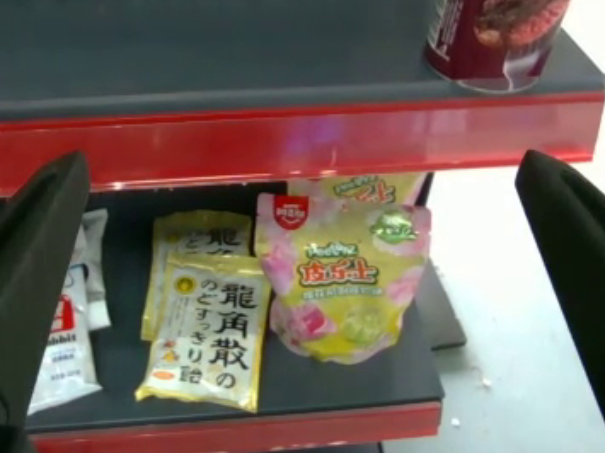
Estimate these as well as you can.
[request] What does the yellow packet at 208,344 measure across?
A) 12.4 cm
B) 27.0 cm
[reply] A
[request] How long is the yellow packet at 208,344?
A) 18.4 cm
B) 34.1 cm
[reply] A
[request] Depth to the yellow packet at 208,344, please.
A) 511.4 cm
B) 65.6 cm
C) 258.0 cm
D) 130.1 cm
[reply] B
